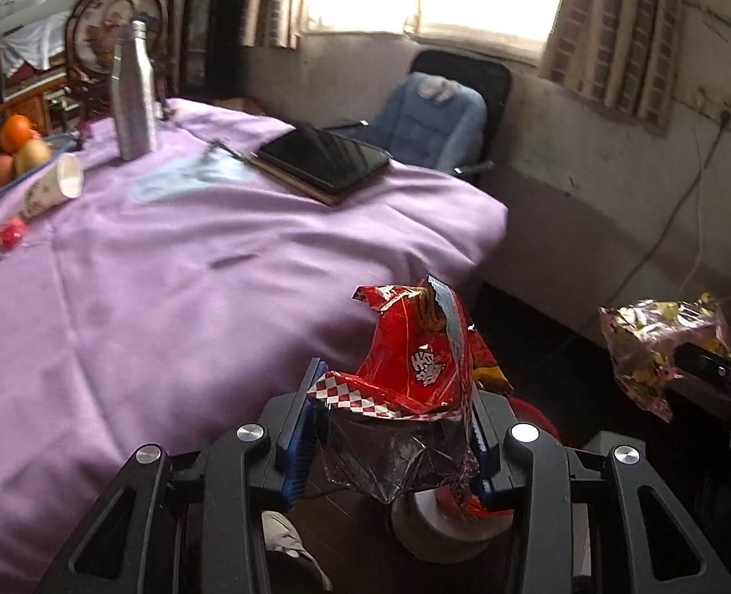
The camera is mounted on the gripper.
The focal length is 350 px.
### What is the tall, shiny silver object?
A metal bottle

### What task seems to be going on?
Throwing away trash

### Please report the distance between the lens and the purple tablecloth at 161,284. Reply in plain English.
The camera sees the purple tablecloth at 161,284 at a depth of 20.9 cm.

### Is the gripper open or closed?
Closed around an object

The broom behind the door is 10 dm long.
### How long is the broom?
The broom is 10 dm long.

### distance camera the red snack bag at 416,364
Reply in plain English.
In this image, the depth of the red snack bag at 416,364 is roughly 9.9 cm.

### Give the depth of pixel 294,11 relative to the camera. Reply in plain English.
From the lens, pixel 294,11 is about 108.4 cm away.

